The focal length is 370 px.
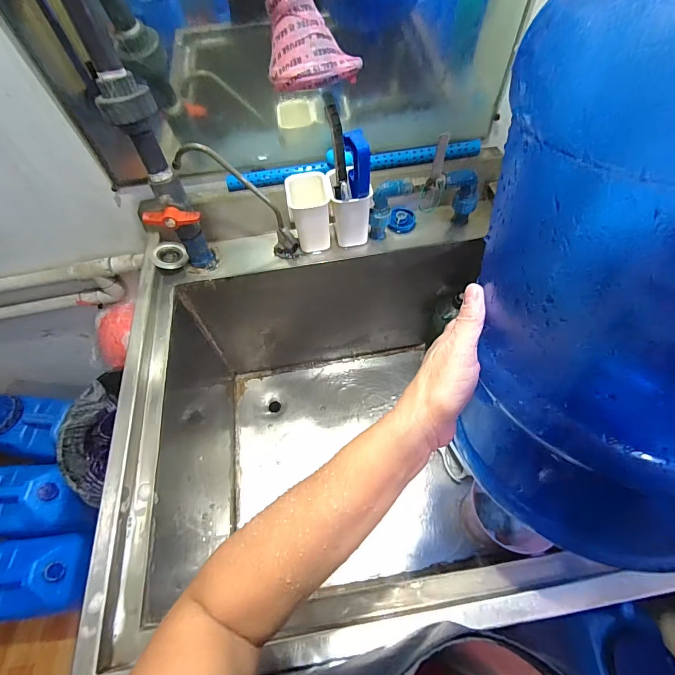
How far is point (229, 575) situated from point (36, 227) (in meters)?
0.82

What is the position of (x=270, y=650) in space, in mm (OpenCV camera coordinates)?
(-68, 316, 377)

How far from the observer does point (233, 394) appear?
949 millimetres

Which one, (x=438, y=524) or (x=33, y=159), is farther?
(x=438, y=524)

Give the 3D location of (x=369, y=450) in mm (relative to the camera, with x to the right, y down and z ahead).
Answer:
(23, 82, 271)

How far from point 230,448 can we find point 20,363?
2.384 feet

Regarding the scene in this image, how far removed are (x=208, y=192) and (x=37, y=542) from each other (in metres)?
0.94

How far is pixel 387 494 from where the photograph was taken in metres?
0.28

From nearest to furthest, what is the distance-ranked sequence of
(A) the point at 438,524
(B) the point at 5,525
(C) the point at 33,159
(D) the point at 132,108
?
(D) the point at 132,108 < (C) the point at 33,159 < (A) the point at 438,524 < (B) the point at 5,525

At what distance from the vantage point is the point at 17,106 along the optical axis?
564mm

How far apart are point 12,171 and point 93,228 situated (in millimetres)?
151

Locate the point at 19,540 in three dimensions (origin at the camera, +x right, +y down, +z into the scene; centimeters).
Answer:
(-77.7, 49.7, 91.2)

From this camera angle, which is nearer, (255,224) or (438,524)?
(255,224)

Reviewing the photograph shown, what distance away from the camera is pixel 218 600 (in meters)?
0.26

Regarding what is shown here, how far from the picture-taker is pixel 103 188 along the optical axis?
68.9cm

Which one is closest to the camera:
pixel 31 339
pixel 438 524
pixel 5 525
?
pixel 438 524

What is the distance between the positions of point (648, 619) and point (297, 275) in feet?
3.52

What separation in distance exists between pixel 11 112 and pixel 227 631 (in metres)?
0.76

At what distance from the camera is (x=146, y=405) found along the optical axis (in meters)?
0.56

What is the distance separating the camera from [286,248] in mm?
696

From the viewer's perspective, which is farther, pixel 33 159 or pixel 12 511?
pixel 12 511

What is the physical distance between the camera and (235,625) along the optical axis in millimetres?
259

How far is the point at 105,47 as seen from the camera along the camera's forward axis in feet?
1.53
